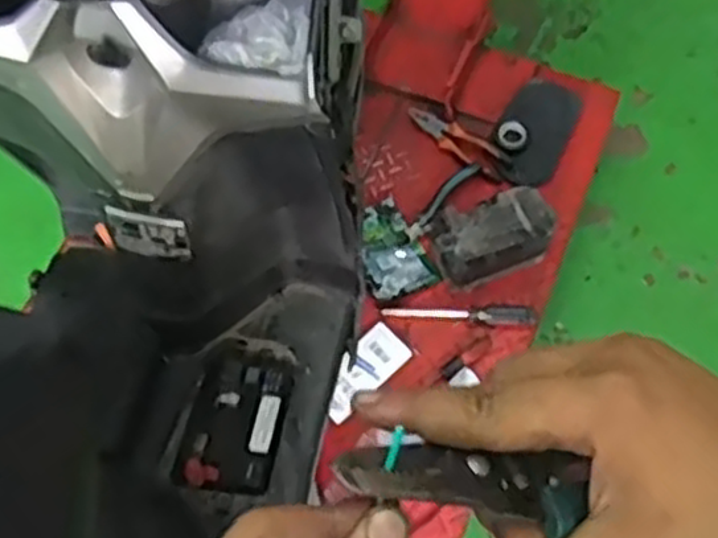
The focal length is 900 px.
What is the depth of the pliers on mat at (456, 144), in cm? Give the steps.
Edges: (407, 114), (504, 169)
Real size ~ 18.4 cm
Apparent size = sqrt((504 - 407)**2 + (169 - 114)**2) = 112 px
Distance = focal length * real size / apparent size = 900 * 18.4 / 112 = 147.9 cm
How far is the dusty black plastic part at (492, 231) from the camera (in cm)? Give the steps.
Edges: (434, 258), (554, 211)
Real size ~ 19.4 cm
Apparent size = sqrt((554 - 434)**2 + (258 - 211)**2) = 129 px
Distance = focal length * real size / apparent size = 900 * 19.4 / 129 = 135.3 cm
